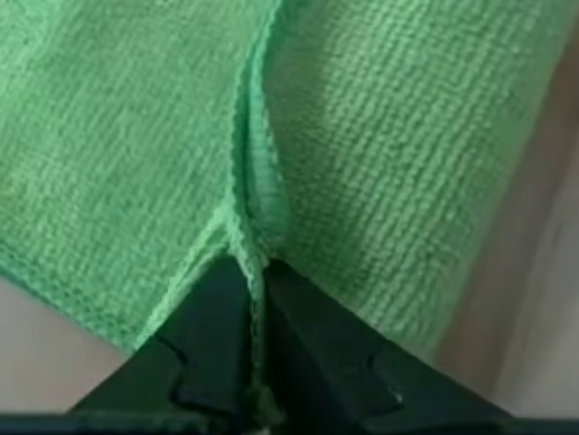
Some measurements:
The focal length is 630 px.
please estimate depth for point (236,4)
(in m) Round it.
0.13 m
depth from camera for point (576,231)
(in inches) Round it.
5 in
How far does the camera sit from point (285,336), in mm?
83 mm
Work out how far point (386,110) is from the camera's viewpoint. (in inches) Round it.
5 in
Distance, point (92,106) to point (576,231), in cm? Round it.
10 cm
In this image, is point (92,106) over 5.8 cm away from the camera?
Yes
